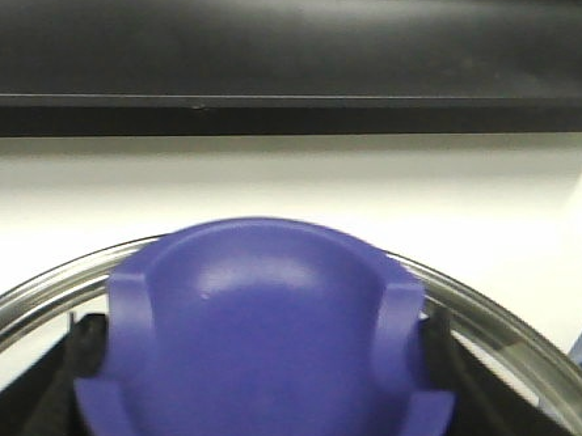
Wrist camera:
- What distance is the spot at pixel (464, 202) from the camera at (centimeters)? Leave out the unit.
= 47.7
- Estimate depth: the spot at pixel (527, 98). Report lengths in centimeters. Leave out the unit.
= 39.3
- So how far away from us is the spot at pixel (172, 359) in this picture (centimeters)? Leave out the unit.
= 11.0
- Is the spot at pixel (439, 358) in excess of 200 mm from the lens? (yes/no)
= no
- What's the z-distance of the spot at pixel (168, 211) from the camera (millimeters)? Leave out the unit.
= 417
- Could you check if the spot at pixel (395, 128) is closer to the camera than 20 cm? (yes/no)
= no
